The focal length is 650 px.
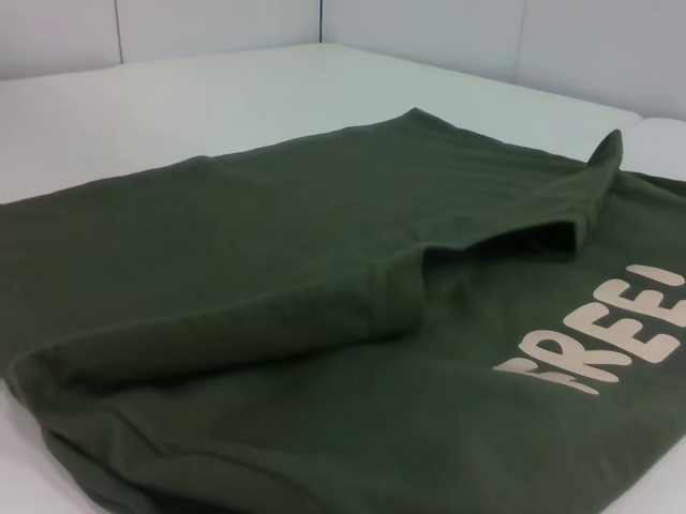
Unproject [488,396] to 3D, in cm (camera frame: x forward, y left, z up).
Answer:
(30.5, -7.1, -6.3)

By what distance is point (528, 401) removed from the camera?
0.996 ft

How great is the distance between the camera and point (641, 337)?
354 mm

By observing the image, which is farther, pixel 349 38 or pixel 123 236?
pixel 349 38

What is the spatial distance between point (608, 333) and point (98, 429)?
10.31 inches

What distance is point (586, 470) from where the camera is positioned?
0.267m

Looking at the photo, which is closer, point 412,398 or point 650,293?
point 412,398

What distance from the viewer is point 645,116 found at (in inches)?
32.44

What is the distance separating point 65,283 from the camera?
387 mm

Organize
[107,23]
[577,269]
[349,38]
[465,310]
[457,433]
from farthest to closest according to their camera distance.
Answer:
[349,38], [107,23], [577,269], [465,310], [457,433]

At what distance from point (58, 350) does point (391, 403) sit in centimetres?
15.1

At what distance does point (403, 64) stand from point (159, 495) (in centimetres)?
88.2

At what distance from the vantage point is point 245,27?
105.2 centimetres

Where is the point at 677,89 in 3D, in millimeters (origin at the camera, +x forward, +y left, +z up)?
(790, -410, 207)

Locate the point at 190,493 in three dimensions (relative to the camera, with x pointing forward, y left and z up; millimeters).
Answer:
(241, 53, -85)

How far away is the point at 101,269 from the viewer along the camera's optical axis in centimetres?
40.4

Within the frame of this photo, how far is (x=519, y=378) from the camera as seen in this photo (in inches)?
12.55

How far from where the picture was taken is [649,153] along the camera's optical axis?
667 millimetres

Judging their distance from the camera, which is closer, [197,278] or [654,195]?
[197,278]

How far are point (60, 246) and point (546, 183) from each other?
376mm

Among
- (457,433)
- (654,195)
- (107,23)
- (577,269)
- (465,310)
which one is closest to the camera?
(457,433)

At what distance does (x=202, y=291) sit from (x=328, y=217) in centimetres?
13.6

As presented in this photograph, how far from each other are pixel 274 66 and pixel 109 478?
0.802 meters
